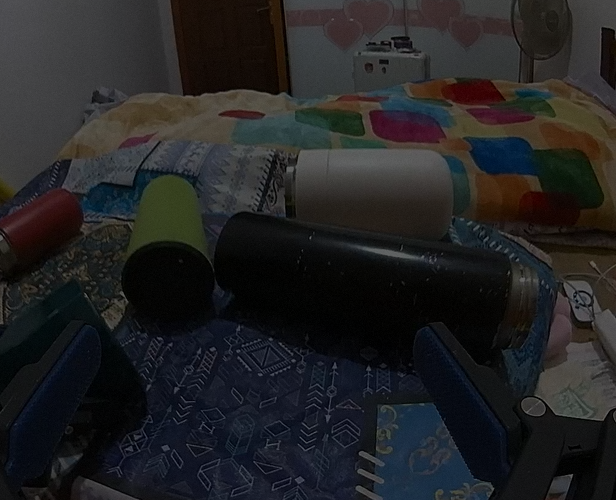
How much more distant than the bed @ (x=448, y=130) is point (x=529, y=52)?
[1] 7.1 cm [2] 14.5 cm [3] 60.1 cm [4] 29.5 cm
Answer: [3] 60.1 cm
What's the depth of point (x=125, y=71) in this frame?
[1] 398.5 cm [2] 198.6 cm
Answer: [2] 198.6 cm
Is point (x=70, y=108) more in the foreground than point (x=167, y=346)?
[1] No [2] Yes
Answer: [1] No
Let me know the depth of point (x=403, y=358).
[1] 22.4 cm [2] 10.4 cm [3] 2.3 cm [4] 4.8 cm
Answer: [1] 22.4 cm
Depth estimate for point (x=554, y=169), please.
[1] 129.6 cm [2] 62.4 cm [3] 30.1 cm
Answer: [2] 62.4 cm
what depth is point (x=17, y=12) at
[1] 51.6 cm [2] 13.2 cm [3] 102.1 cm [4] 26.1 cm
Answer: [3] 102.1 cm
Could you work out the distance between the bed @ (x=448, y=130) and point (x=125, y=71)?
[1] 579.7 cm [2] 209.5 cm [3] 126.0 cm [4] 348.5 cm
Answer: [2] 209.5 cm
